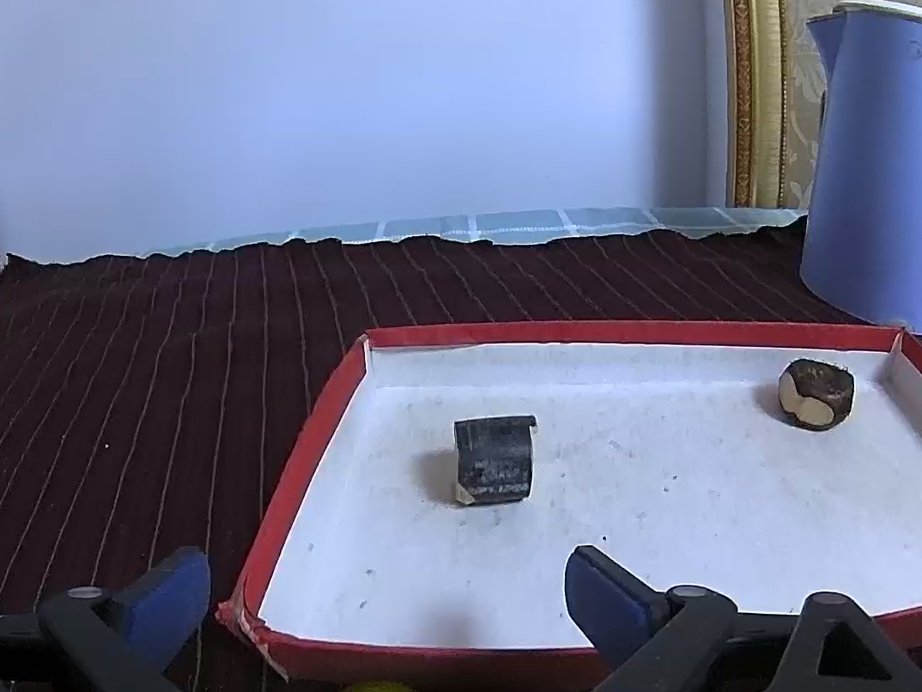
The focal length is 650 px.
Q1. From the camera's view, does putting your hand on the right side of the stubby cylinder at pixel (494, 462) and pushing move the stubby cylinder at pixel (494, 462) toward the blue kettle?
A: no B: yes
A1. A

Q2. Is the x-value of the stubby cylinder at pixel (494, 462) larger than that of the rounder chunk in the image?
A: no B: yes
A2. A

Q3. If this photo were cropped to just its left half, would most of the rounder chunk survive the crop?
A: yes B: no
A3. B

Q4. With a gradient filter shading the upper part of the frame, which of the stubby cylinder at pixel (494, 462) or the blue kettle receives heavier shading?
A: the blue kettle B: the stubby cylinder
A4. A

